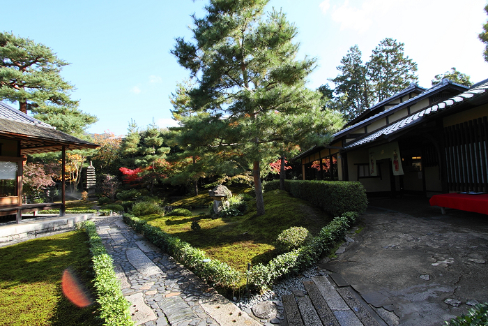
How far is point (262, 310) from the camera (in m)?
3.60
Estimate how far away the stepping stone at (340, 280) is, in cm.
419.5
